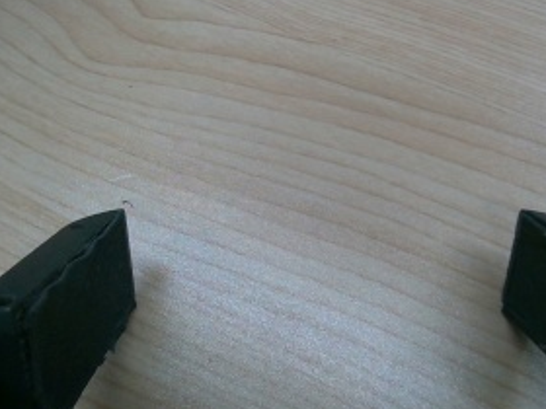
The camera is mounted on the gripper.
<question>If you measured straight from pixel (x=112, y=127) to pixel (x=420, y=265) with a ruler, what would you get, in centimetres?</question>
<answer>9.4</answer>
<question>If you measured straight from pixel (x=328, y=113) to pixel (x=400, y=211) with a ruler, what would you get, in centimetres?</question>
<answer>3.6</answer>
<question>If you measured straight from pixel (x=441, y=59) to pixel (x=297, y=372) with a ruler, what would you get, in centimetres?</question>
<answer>10.5</answer>
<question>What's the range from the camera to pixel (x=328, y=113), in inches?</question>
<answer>4.9</answer>
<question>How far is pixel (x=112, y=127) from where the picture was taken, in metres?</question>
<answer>0.125</answer>
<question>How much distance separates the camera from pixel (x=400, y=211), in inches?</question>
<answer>4.4</answer>
